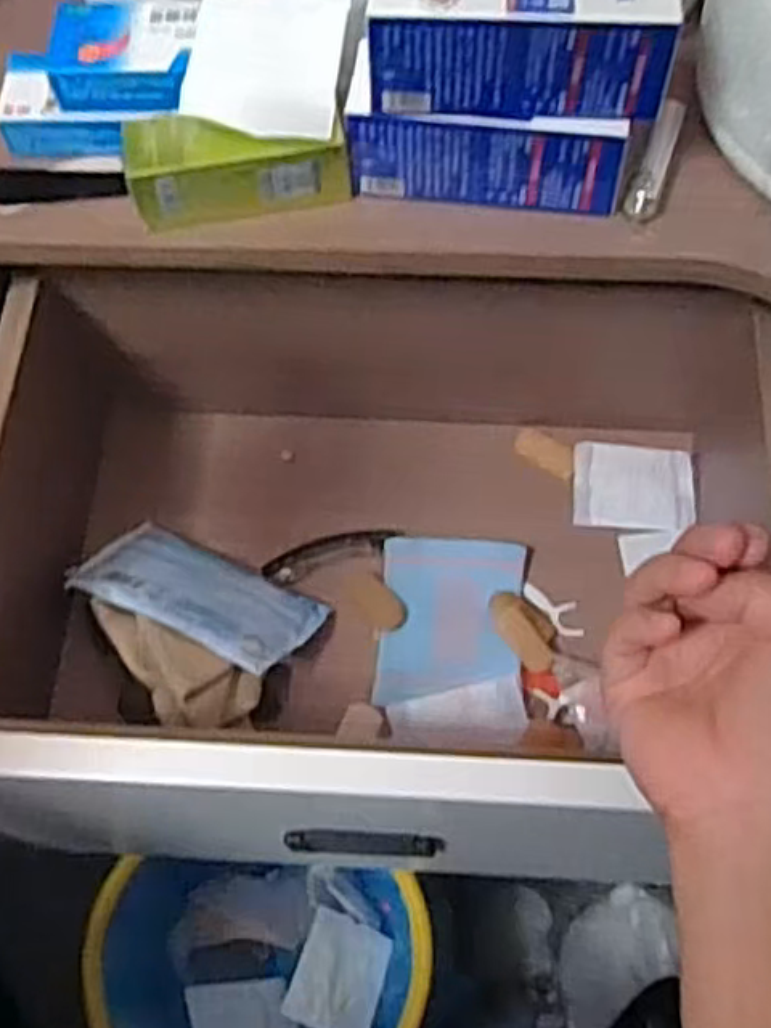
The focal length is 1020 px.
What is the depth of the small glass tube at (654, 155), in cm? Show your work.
Edge pixels: (677, 99), (635, 223)
Actual span ≈ 6.8 cm
Span in the image = √((677 − 635)² + (223 − 99)²) = 131 px
Distance = focal length × actual span ÷ span in the image = 1020 × 6.8 ÷ 131 = 52.9 cm
